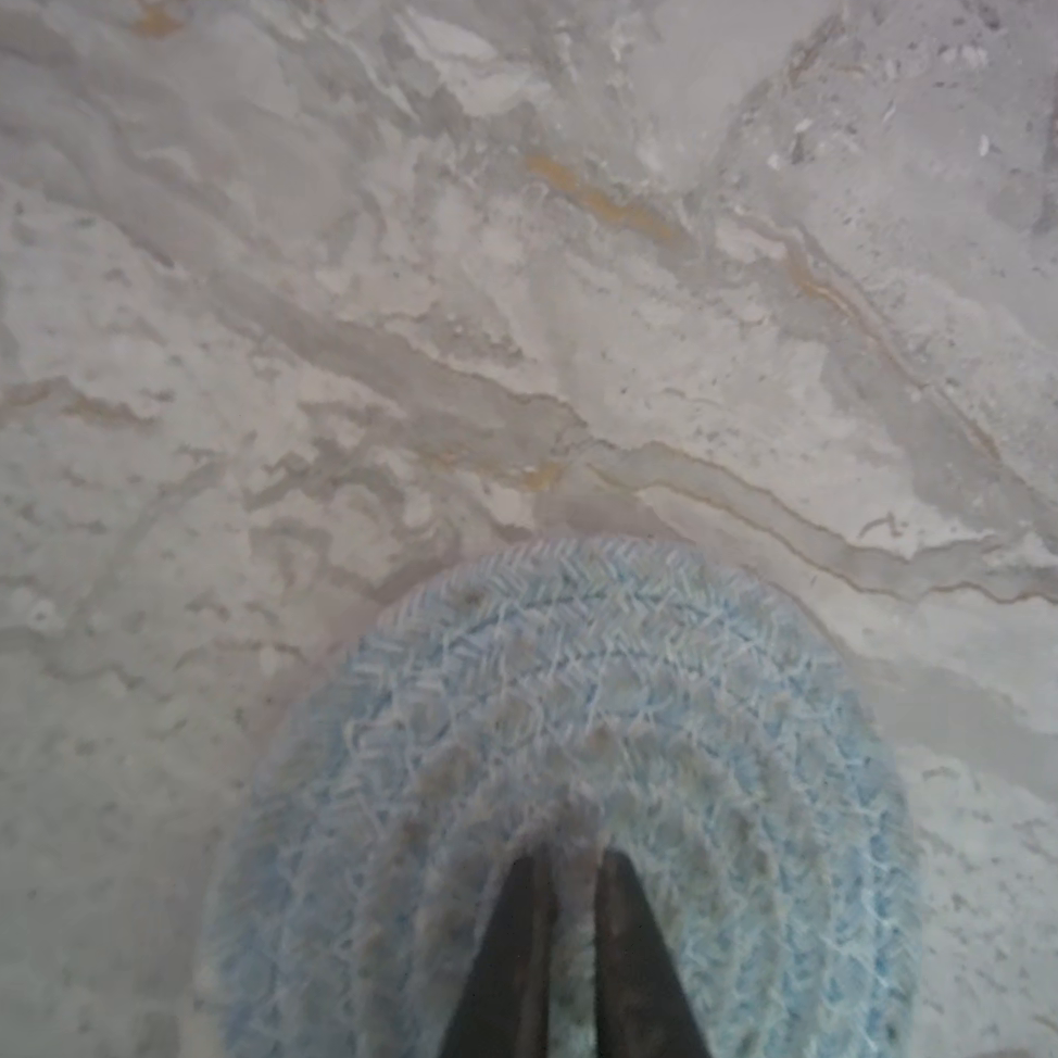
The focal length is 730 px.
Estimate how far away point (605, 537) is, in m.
0.110
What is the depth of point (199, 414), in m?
0.097
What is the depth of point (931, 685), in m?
0.126
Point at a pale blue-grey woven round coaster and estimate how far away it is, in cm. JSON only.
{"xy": [558, 694], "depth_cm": 10.6}
